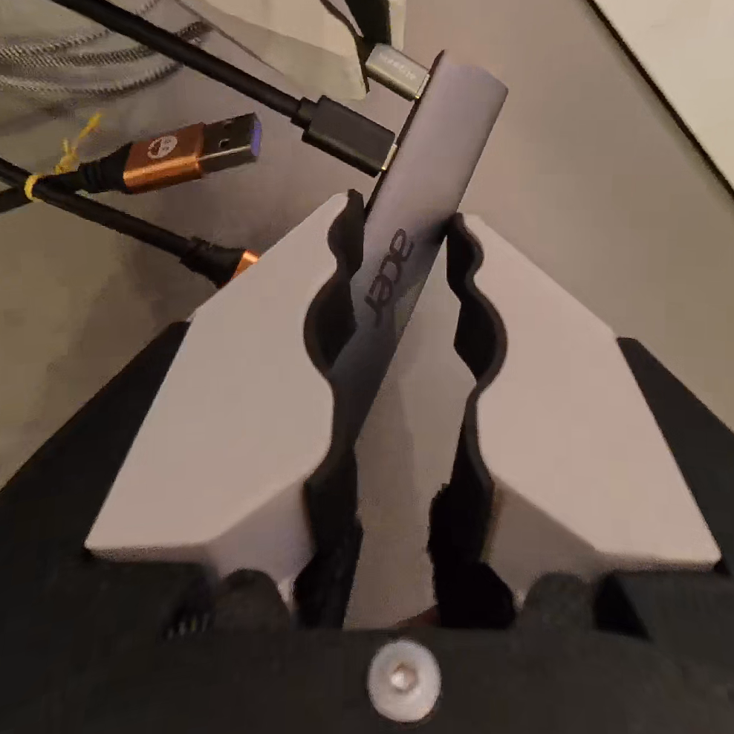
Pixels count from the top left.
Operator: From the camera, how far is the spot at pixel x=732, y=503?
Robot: It's roughly 7.0 cm from the lens.
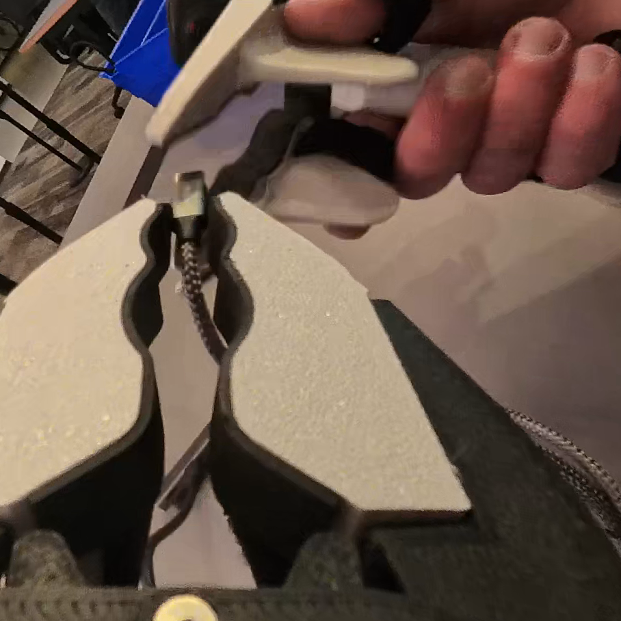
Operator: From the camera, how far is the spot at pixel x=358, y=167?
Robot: It's roughly 19.8 cm from the lens.
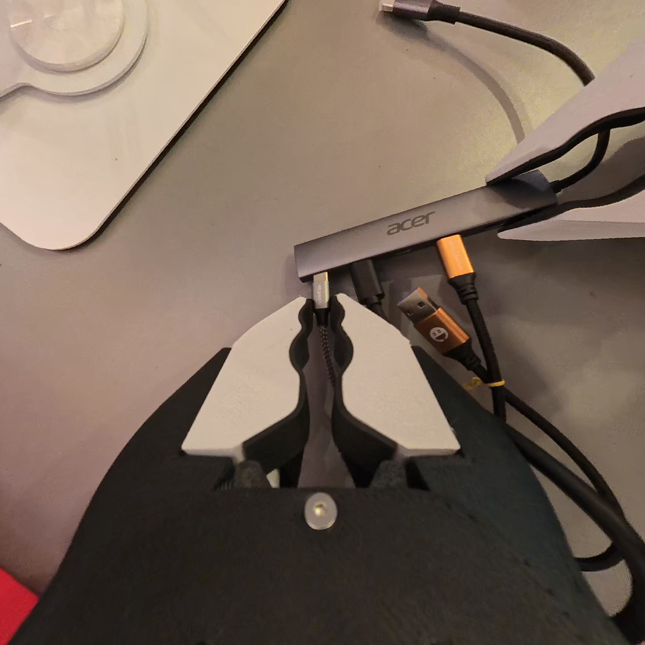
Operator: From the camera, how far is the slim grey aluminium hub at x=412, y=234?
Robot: It's roughly 13.0 cm from the lens.
